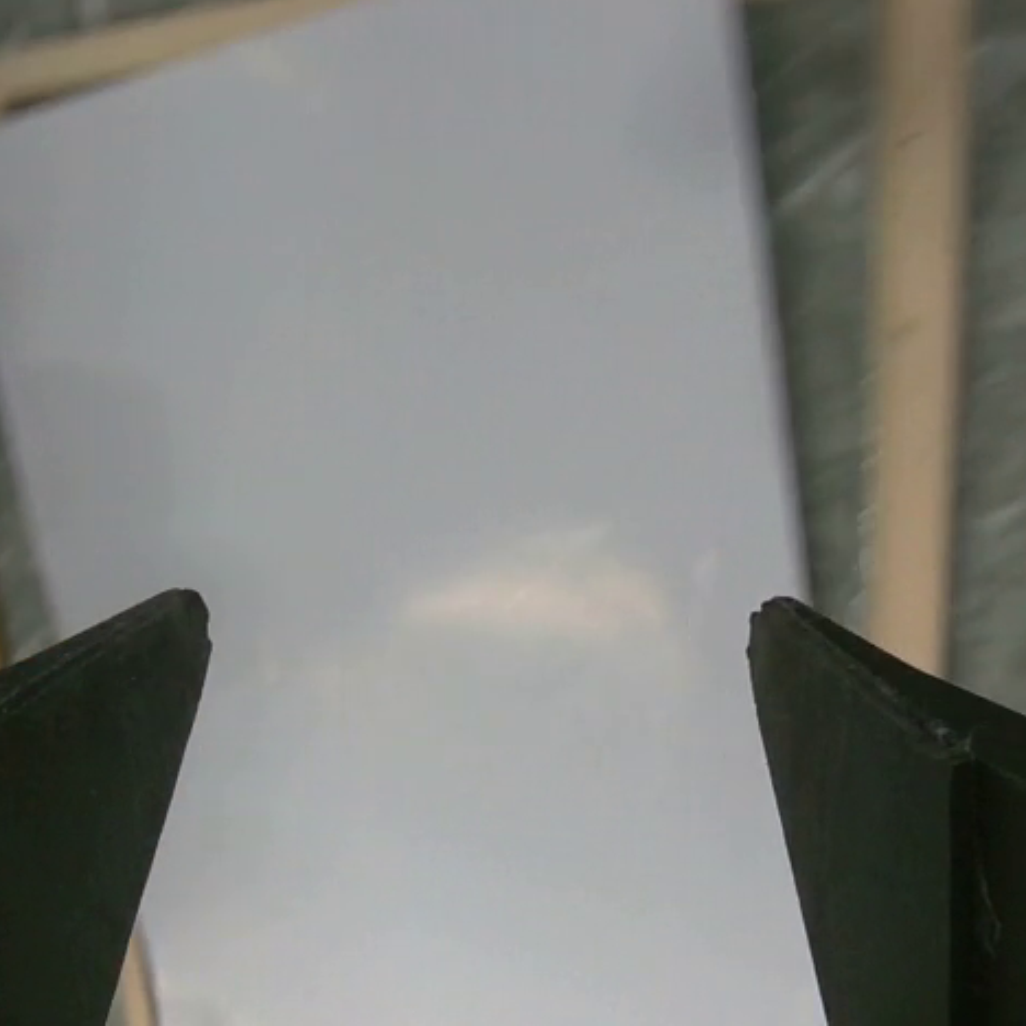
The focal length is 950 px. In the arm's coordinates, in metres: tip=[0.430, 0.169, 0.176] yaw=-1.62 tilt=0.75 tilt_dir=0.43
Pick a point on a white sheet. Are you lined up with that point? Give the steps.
White sheet: pixel (365, 257)
Going straight down, the gripper lands at: (707, 449)
Gap right in the picture ≈ -0.119 m
Gap up in the picture ≈ 0.059 m
Picture right, in the arm's axes = (cos(yaw), sin(yaw)) = (cos(-1.62), sin(-1.62)) = (-0.049, -0.999)
Picture up, in the arm's axes = (-sin(yaw), cos(yaw)) = (0.999, -0.049)
Move = gap right × picture right + gap up × picture up = -0.119 × (-0.049, -0.999) + 0.059 × (0.999, -0.049) = (0.065, 0.116) m
Target = tip + move = (0.430, 0.169) + (0.065, 0.116) = (0.495, 0.285) m
Length of the move = √(0.065² + 0.116²) = 0.133 m
Lined up (within 0.02 m)? 0.133 ≥ 0.02, so no
